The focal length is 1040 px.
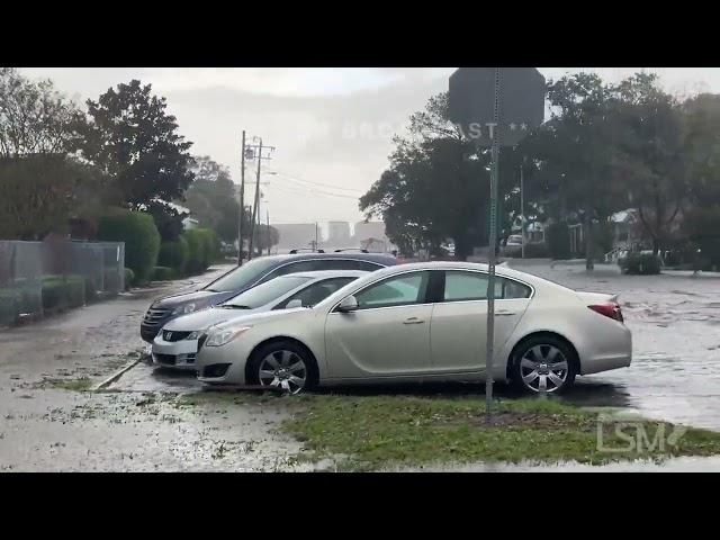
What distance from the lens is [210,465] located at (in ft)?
25.9

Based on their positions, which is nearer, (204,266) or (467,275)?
(467,275)

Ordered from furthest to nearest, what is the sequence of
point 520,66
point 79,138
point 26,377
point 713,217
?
point 713,217 → point 79,138 → point 26,377 → point 520,66

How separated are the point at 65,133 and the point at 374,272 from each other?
28615 millimetres

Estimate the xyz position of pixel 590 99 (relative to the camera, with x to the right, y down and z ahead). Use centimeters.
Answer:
(1176, -871, 5316)

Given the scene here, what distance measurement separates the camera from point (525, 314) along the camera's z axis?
11.4 metres

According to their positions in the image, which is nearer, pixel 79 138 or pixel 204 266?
pixel 79 138

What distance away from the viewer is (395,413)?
31.5 ft

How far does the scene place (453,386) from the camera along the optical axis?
1210 cm

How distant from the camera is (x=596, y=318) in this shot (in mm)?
11500

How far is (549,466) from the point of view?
7457 mm

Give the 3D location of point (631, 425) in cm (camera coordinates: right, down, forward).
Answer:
(230, 132, 879)

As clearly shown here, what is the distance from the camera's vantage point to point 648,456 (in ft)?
25.5

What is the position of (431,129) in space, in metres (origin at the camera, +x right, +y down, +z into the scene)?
(3.35, -6.57, 48.75)

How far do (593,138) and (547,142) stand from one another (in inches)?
95.8

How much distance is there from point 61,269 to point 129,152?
29.3 metres

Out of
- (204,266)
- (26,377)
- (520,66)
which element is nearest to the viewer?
(520,66)

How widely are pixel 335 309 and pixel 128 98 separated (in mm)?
49029

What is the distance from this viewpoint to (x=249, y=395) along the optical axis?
11055 mm

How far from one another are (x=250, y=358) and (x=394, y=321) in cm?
161

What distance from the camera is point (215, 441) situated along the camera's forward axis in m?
8.77

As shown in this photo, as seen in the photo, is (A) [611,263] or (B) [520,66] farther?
(A) [611,263]

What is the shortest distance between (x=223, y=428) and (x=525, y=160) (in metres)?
46.2
